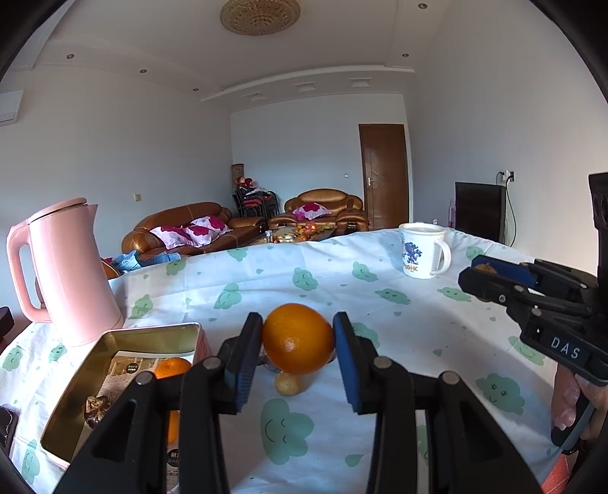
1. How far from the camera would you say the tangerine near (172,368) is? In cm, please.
Somewhere near 17.9 centimeters.
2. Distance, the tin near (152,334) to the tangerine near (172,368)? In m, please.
I'd say 0.081 meters.
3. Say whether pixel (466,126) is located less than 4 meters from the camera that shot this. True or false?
true
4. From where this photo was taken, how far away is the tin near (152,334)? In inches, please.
Estimated at 9.2 inches.
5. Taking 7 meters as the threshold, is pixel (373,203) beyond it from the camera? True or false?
false
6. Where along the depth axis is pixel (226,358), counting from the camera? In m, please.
Approximately 0.081 meters.
